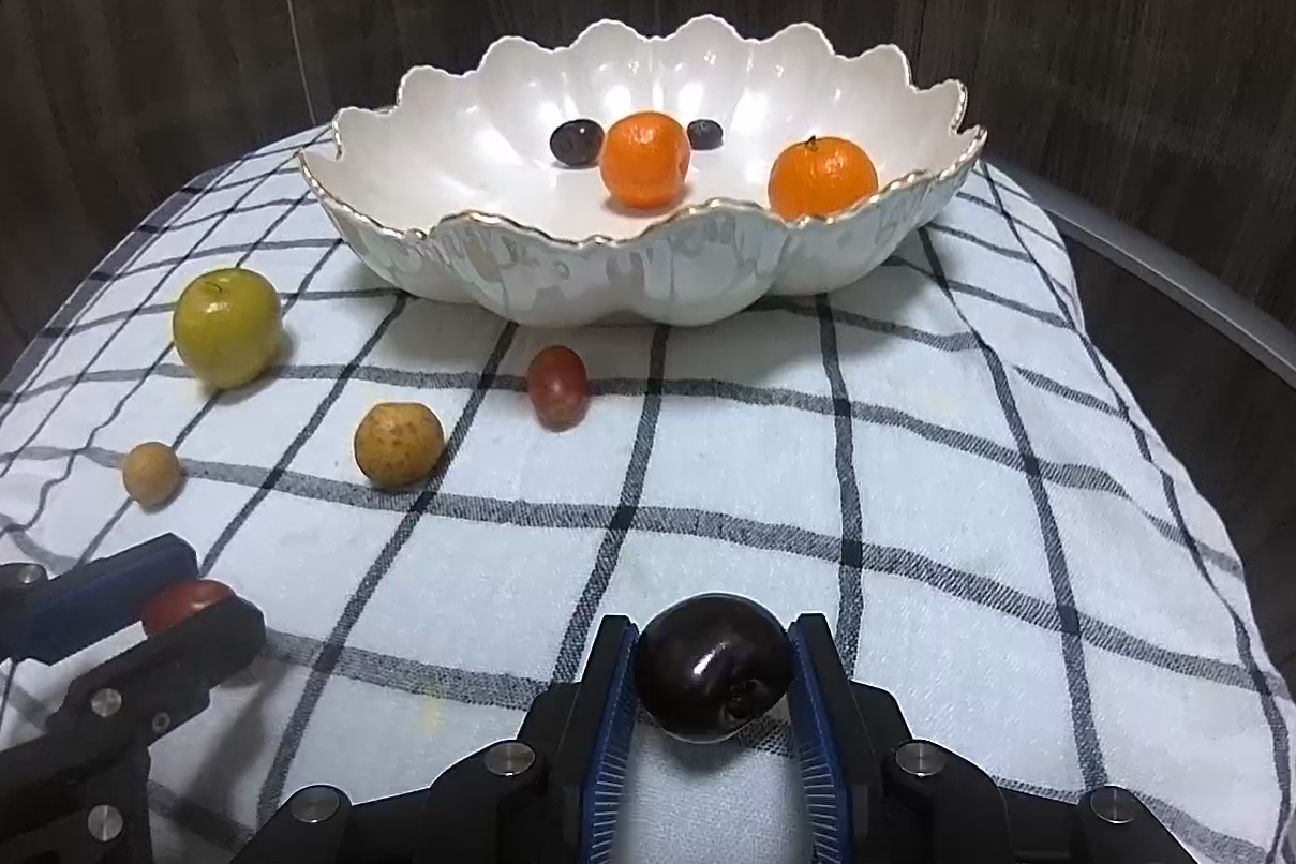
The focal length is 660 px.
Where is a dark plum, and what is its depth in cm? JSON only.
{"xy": [711, 663], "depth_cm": 10.5}
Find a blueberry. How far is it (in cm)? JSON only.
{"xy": [574, 139], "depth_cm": 30.8}
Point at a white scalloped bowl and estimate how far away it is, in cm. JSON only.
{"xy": [448, 193], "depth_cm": 29.2}
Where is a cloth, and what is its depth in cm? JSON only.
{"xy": [913, 455], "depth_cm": 18.8}
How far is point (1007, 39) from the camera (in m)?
0.418
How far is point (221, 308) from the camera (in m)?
0.189
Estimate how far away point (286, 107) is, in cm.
49.0
